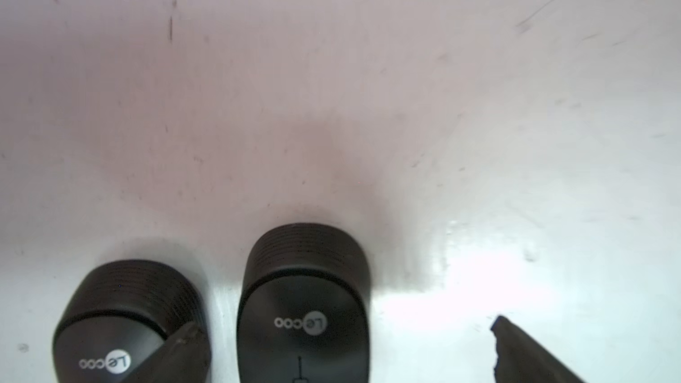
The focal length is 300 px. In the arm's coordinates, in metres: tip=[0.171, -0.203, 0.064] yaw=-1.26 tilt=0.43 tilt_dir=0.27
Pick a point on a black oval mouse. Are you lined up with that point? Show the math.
Black oval mouse: pixel (303, 339)
Going straight down, the gripper lands at: (345, 301)
Gap right in the image: about -0.018 m
Gap up in the image: about -0.015 m
Image right, in the arm's axes = (cos(yaw), sin(yaw)) = (cos(-1.26), sin(-1.26)) = (0.306, -0.952)
Image up, in the arm's axes = (-sin(yaw), cos(yaw)) = (0.952, 0.306)
Move = gap right * image right + gap up * image up = -0.018 * (0.306, -0.952) + (-0.015) * (0.952, 0.306) = (-0.020, 0.013) m
Target = tip + move = (0.171, -0.203) + (-0.020, 0.013) = (0.151, -0.190) m
Distance to move = sqrt((-0.020)^2 + 0.013^2) = 0.024 m
Lined up (within 0.02 m)? 0.024 >= 0.02, so no
